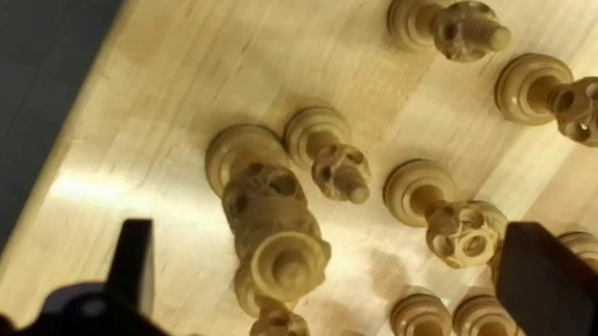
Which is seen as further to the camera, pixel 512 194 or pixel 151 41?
pixel 512 194

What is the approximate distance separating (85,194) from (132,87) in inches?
2.12

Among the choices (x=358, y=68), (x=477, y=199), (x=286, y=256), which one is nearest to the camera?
(x=286, y=256)

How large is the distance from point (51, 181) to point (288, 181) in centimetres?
11.5

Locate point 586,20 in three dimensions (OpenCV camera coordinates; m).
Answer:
(0.118, -0.062, 0.284)

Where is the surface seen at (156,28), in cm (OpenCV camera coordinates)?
(-5.8, -5.7, 25.5)

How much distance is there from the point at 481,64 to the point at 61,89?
1.138 meters

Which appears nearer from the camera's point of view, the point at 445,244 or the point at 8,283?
the point at 445,244

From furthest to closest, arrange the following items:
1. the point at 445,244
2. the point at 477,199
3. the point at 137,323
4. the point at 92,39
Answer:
the point at 92,39 → the point at 477,199 → the point at 445,244 → the point at 137,323

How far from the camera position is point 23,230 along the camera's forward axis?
275 mm

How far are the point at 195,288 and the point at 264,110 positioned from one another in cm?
9.2

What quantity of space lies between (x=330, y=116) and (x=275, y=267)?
10.5cm

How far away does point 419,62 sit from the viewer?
10.94 inches

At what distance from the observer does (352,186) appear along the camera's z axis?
0.720 ft

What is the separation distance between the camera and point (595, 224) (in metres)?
0.318

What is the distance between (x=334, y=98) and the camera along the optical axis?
277mm

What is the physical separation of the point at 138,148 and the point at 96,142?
0.061 ft

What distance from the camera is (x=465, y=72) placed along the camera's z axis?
28.3cm

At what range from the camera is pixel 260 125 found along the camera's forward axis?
275 mm

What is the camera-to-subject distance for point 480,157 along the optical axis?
0.976 ft

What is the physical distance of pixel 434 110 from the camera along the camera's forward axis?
0.939 feet

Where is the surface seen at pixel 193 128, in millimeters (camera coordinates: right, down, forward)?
(-46, -17, 271)

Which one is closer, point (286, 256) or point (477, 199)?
point (286, 256)
